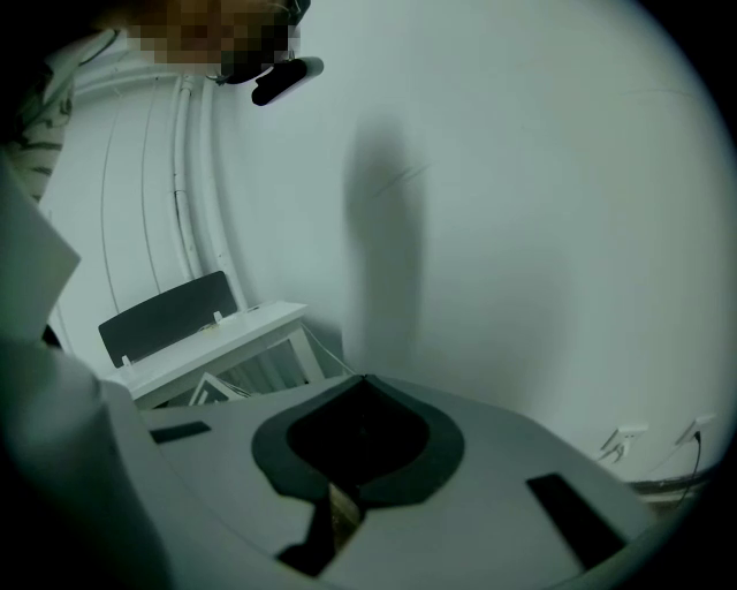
<question>Does this frame include the white desk? (Y/N)</question>
<answer>Y</answer>
<question>What's the distance to pixel (464, 370) from the camera position? Measure in millimetres.</question>
<answer>The camera is 355 millimetres from pixel (464, 370).</answer>
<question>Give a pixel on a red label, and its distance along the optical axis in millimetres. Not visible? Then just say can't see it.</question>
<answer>can't see it</answer>
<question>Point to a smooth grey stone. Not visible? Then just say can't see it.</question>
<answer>can't see it</answer>
